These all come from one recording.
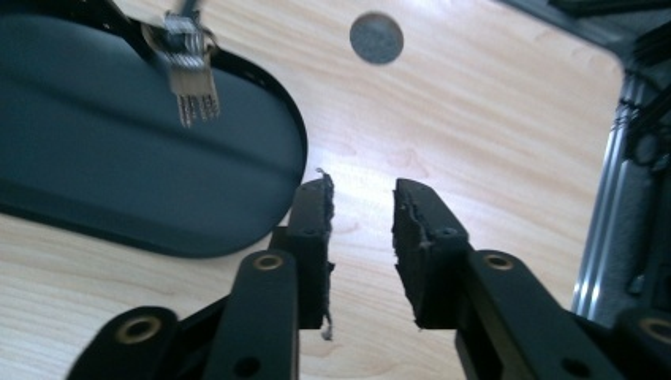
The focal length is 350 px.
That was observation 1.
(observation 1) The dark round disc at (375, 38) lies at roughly 30.6 cm from the camera.
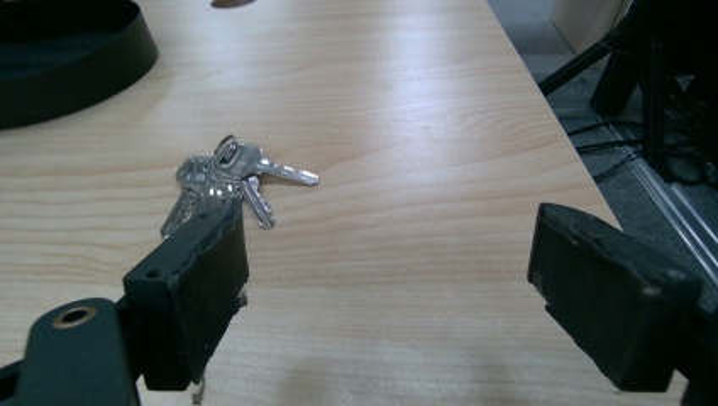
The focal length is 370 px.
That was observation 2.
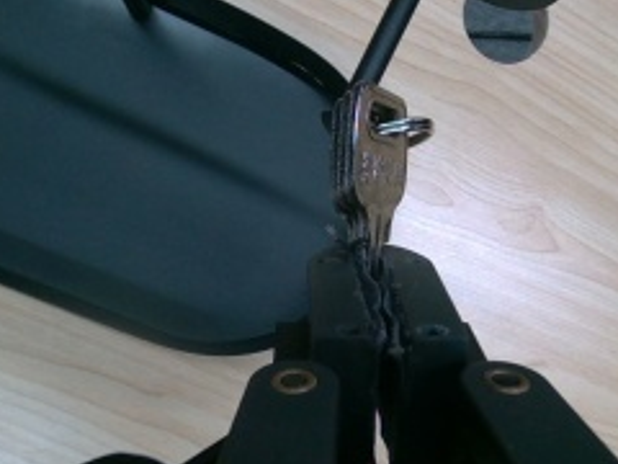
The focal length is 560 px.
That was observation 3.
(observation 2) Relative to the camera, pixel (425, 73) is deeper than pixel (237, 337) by 12.1 cm.
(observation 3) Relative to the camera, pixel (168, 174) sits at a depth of 28.1 cm.
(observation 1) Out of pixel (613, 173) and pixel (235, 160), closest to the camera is pixel (235, 160).
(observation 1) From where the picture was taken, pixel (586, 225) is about 32.5 cm away.
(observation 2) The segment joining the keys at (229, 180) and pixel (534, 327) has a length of 14.2 cm.
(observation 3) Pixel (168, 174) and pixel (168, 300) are 6.3 cm apart.
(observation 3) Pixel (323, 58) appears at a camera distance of 29.3 cm.
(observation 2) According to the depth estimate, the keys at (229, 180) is 17.7 cm from the camera.
